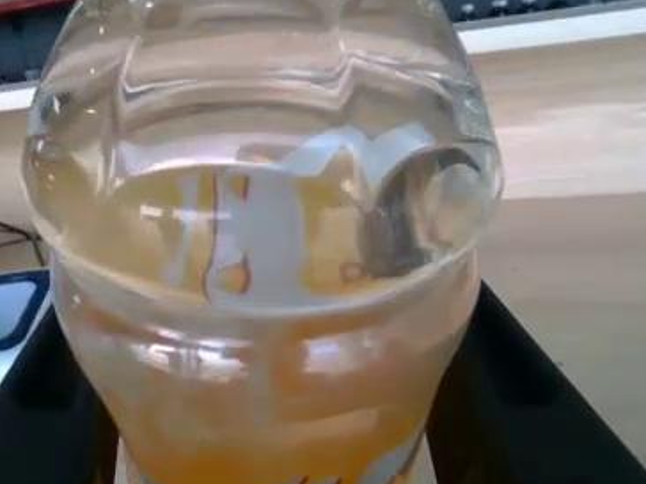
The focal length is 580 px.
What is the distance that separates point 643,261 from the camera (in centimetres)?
44.0

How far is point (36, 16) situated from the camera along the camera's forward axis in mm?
1801

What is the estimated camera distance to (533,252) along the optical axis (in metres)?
0.471

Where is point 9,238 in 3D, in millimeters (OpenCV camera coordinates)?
(-379, -5, 657)

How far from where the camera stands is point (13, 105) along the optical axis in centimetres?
59.0

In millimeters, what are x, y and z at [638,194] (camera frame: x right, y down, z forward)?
(270, -41, 561)

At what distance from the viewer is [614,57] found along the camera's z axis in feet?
1.763

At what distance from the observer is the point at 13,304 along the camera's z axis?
1.078ft

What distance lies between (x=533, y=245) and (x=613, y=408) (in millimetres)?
194

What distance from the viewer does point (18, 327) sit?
11.89 inches

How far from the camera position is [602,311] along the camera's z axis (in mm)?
386

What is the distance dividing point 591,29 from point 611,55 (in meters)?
0.034

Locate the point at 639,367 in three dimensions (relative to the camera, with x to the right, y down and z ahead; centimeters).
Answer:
(16.1, 6.6, 33.1)

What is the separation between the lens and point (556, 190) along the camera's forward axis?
586mm

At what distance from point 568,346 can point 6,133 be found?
0.636 metres
